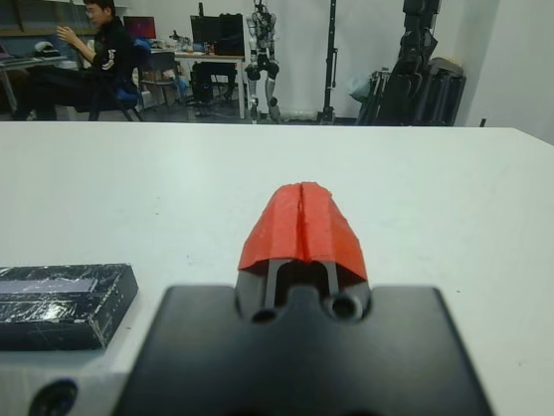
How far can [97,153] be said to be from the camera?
50.4cm

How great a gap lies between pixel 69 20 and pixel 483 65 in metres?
4.61

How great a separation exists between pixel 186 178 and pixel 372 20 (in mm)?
3315

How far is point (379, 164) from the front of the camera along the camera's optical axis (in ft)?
1.51

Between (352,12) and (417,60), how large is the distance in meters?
1.75

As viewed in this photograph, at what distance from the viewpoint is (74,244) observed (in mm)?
288

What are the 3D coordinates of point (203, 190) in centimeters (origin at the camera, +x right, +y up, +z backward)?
(-9.2, 2.2, -38.3)

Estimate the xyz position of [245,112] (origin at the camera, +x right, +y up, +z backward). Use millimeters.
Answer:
(-365, 1102, -3523)

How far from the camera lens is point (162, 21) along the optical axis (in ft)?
12.76

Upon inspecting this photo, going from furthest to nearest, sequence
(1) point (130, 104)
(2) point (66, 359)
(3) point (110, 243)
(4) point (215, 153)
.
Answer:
(1) point (130, 104), (4) point (215, 153), (3) point (110, 243), (2) point (66, 359)

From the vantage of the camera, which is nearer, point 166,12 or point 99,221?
point 99,221

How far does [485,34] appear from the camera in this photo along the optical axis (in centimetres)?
231.5

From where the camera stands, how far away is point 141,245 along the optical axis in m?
0.28

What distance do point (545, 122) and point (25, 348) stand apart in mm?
3251

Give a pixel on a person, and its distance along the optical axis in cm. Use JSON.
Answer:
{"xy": [112, 48], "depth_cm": 241.3}

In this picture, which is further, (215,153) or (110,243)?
(215,153)

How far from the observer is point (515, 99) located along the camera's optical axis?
2309mm

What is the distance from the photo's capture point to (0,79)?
2.86 meters
